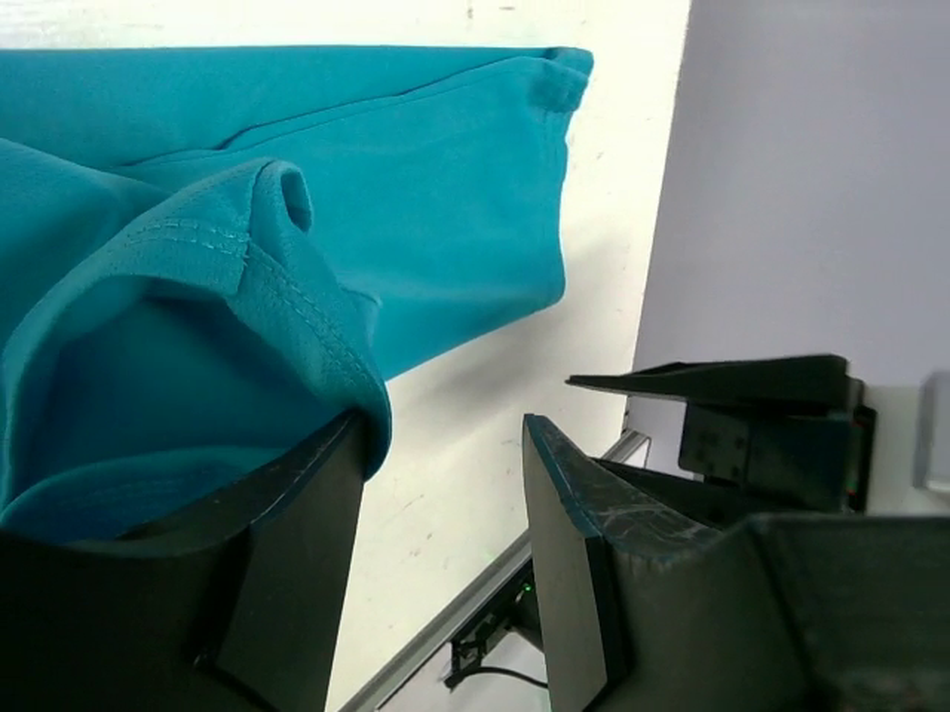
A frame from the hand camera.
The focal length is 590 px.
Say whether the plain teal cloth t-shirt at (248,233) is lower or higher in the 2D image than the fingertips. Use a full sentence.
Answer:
The plain teal cloth t-shirt at (248,233) is higher in the 2D image.
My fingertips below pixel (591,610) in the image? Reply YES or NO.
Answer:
NO.
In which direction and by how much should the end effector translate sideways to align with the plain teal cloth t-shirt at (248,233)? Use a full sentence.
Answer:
The lateral move that lines the hand up with the plain teal cloth t-shirt at (248,233) is 1.8 in to the left.
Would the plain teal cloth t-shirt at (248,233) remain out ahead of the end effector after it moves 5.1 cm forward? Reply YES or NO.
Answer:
NO
